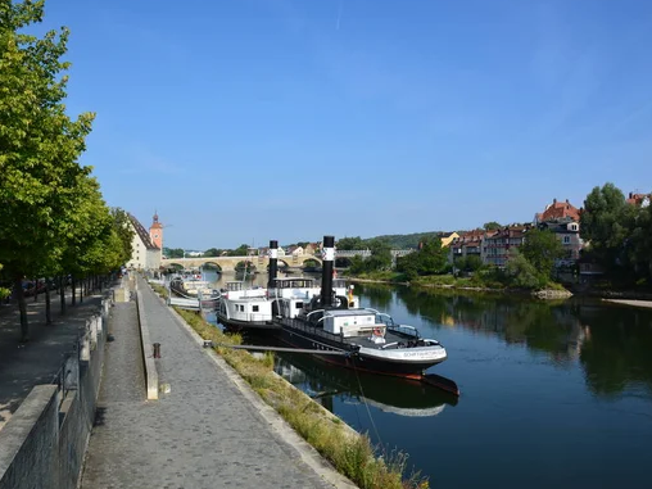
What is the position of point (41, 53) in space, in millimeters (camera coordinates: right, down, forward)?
(-7380, -4962, 14922)

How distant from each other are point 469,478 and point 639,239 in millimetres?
62051

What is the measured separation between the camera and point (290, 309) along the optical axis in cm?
3827

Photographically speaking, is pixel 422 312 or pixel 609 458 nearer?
pixel 609 458

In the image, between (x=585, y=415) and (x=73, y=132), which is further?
(x=585, y=415)

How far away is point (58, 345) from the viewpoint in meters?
21.2

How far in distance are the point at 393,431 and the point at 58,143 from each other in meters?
14.0

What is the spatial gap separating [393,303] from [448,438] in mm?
51807

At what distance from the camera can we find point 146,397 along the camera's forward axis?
14.8 m

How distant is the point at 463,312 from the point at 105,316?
4029 cm

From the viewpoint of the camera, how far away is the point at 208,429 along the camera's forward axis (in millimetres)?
12127

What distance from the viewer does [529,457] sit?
16955 millimetres

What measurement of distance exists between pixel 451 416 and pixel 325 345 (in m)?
9.59

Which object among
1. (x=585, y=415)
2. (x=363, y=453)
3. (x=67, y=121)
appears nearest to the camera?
(x=363, y=453)

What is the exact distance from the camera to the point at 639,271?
73.8 m

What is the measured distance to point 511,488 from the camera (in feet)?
48.6

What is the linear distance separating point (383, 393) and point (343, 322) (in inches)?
248

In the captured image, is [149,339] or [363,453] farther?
[149,339]

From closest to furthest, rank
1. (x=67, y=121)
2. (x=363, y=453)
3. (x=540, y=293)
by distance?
(x=363, y=453)
(x=67, y=121)
(x=540, y=293)

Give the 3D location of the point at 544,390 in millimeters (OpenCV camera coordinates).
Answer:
(9585, 6412, 24947)

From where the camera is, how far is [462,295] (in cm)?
7971

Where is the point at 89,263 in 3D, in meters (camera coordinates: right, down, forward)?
(-12.53, 1.02, 30.33)

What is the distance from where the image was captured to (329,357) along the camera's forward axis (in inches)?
1162
